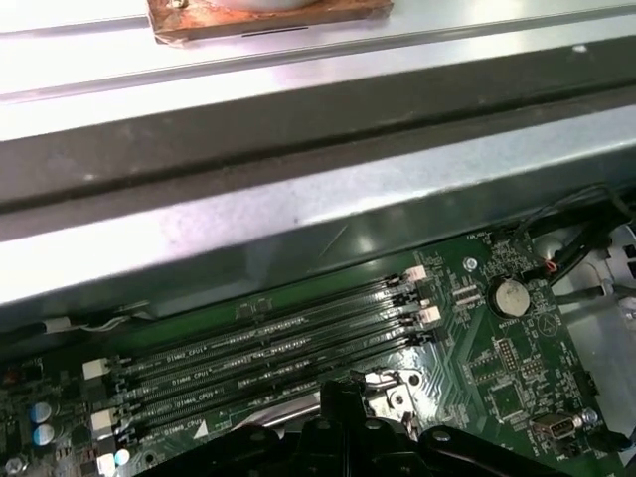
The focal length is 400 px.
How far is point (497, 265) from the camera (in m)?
0.220
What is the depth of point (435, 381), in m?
0.199
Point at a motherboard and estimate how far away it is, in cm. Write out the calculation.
Position in the image: (462, 343)
Edges: (47, 354), (576, 354)
Span in pixels = 576 - 47 = 529 px
Real span: about 26.7 cm
Distance = focal length * real span / span in pixels = 400 * 26.7 / 529 = 20.2 cm
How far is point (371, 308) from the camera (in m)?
0.199
